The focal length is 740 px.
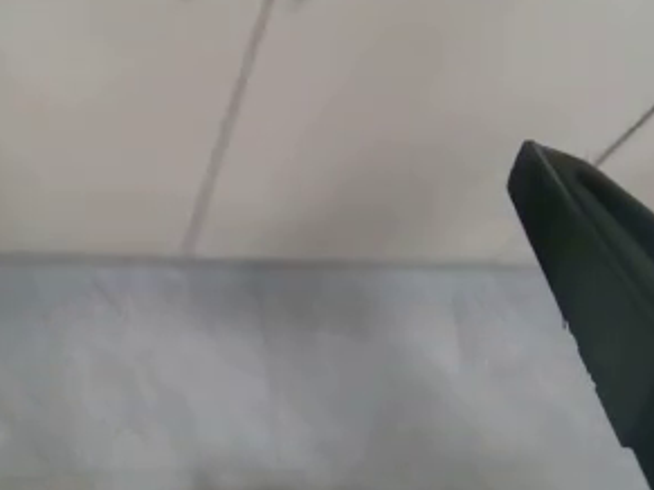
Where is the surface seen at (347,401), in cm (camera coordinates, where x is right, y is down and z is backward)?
(1.9, 19.6, -94.7)

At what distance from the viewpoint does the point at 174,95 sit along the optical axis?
1.980 ft

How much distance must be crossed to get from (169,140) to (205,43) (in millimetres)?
125

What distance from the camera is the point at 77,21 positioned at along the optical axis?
1.667 ft

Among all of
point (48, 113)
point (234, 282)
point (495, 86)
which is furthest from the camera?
point (234, 282)

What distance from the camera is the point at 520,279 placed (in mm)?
1157

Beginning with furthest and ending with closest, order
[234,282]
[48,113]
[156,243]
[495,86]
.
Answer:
[234,282] > [156,243] > [495,86] > [48,113]

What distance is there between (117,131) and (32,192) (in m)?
0.12

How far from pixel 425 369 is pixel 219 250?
33.9 cm

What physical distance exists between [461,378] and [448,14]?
1.877 ft

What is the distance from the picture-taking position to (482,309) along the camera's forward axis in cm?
110.3

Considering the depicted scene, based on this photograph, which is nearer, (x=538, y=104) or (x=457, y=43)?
(x=457, y=43)

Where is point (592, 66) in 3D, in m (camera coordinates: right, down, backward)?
(0.233, -0.161, -0.695)

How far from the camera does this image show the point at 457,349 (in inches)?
41.38

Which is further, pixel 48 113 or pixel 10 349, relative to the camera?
pixel 10 349

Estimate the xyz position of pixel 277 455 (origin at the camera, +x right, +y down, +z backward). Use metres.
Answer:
(-0.063, 0.248, -0.876)

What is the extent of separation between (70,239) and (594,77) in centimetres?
54.5

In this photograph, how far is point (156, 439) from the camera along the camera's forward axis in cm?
83.3

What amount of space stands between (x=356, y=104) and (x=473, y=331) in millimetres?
508

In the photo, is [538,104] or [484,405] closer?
[538,104]

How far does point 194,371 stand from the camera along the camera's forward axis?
893 mm

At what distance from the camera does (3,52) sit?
51.5 cm

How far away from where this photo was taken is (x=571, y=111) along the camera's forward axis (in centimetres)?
75.1
